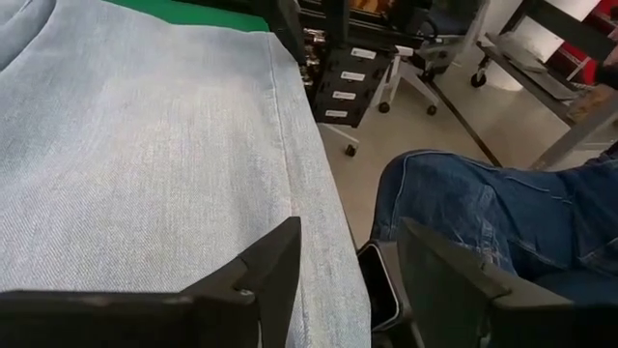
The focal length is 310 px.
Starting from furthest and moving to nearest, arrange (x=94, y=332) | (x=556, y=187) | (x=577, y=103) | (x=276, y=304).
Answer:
(x=577, y=103) > (x=556, y=187) > (x=276, y=304) > (x=94, y=332)

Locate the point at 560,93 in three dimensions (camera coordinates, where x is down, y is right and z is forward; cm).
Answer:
(-50.9, 151.2, 187.8)

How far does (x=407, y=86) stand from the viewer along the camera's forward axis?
90.67 inches

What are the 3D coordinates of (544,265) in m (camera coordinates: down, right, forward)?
(0.139, 0.366, 0.487)

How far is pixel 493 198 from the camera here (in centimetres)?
41.5

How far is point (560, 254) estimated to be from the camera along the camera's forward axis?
492 millimetres

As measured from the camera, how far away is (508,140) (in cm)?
219.7

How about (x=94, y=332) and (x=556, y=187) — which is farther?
(x=556, y=187)

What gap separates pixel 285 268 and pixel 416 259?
37 millimetres

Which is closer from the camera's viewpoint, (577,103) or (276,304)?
(276,304)

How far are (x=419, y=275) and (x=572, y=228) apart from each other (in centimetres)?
58.5

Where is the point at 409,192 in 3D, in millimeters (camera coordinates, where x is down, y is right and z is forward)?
(21, 132, 420)

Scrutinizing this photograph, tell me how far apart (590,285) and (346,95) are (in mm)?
487

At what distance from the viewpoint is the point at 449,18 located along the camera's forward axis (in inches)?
68.17

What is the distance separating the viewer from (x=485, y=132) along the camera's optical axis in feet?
7.20

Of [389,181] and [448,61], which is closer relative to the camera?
[389,181]

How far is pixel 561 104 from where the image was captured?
5.797 ft

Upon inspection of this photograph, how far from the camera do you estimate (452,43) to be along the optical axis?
1.85 metres

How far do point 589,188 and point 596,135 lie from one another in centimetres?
130.5

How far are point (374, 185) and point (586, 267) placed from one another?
1.07 m

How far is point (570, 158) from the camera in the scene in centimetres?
154.6

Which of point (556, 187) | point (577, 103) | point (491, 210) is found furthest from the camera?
point (577, 103)

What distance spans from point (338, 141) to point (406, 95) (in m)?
0.87
